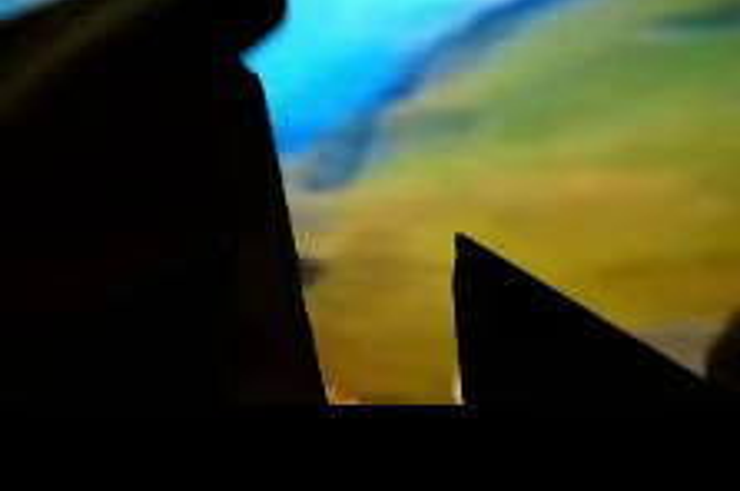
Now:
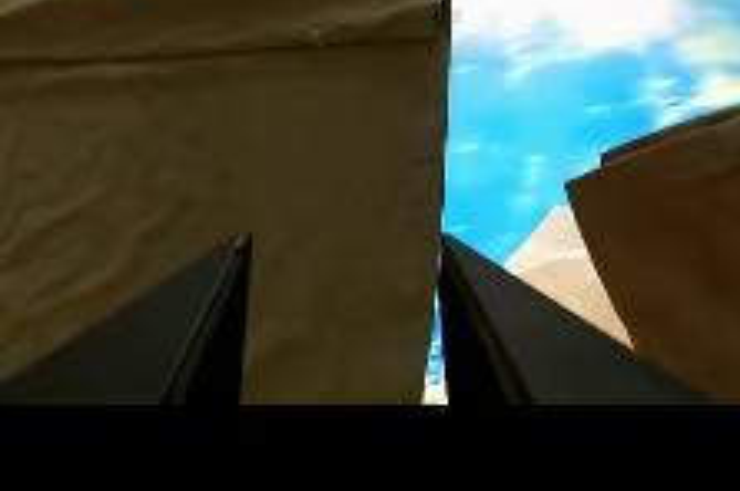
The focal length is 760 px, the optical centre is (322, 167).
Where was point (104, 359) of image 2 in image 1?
on the gripper
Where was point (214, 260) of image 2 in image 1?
on the gripper
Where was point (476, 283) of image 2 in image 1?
on the gripper
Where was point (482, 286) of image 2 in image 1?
on the gripper
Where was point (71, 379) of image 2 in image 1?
on the gripper
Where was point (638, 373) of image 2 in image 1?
on the gripper
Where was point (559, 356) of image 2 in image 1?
on the gripper
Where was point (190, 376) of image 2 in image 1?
on the gripper
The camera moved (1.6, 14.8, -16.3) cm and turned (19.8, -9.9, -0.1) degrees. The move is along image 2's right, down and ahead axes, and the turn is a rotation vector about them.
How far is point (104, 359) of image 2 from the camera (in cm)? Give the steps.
Match in image 1: it moves with the camera, so can't triangulate
Depth by eye ≈ 10.8 cm
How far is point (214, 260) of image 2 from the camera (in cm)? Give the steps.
Match in image 1: it moves with the camera, so can't triangulate
Depth by eye ≈ 14.9 cm
